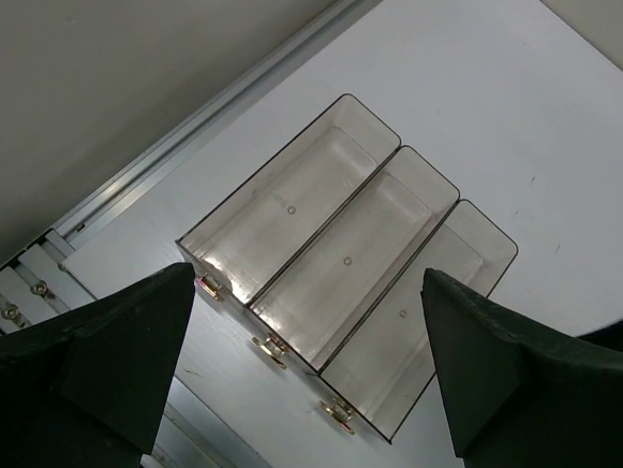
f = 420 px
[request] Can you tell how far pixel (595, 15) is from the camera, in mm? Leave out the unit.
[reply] 587
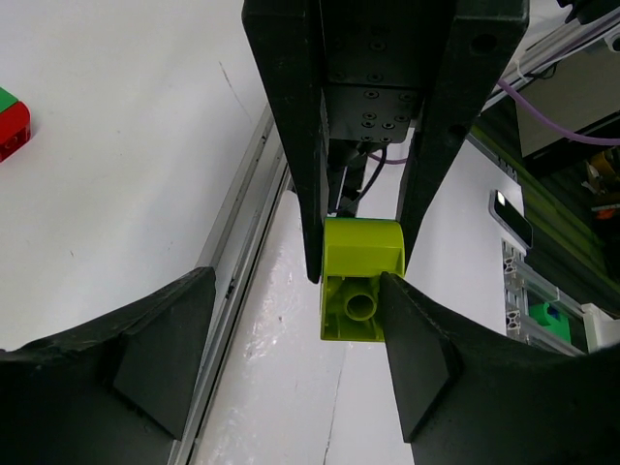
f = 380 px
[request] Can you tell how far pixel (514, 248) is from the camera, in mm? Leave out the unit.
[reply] 829
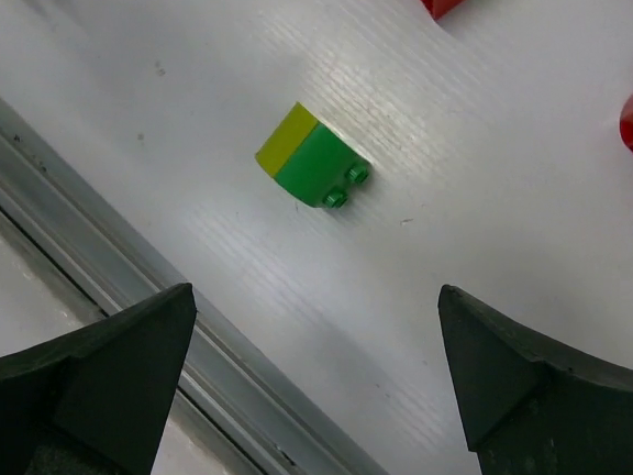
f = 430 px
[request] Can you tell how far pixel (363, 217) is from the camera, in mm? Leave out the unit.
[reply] 223
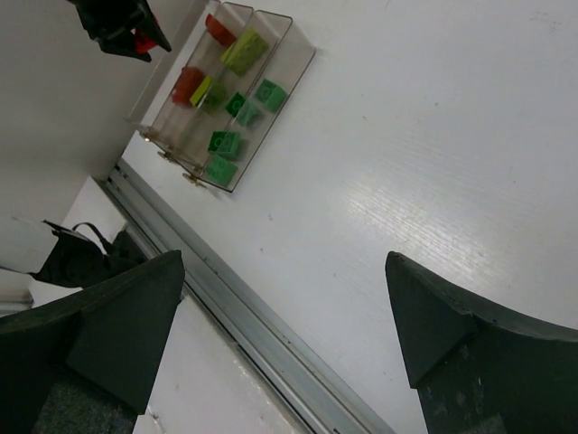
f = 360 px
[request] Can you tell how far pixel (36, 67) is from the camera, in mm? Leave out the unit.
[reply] 568
